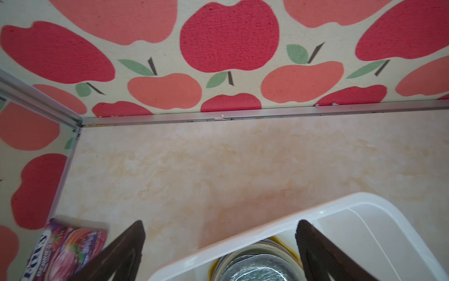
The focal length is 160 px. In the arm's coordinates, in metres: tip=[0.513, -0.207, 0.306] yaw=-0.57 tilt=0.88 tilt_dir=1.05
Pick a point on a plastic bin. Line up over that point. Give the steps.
Plastic bin: pixel (360, 221)
Going straight down, the gripper lands at: (228, 214)
Gap right in the picture ~ 0.196 m
Gap up in the picture ~ -0.005 m
Picture right, in the arm's axes = (cos(yaw), sin(yaw)) = (cos(-0.57), sin(-0.57)) = (0.842, -0.540)
Picture up, in the arm's axes = (-sin(yaw), cos(yaw)) = (0.540, 0.842)
Move = gap right * picture right + gap up * picture up = 0.196 * (0.842, -0.540) + (-0.005) * (0.540, 0.842) = (0.162, -0.110) m
Target = tip + move = (0.513, -0.207) + (0.162, -0.110) = (0.675, -0.317) m
Length of the move = sqrt(0.162**2 + (-0.110)**2) = 0.196 m
Lined up before the move (within 0.02 m)? 0.196 >= 0.02, so no
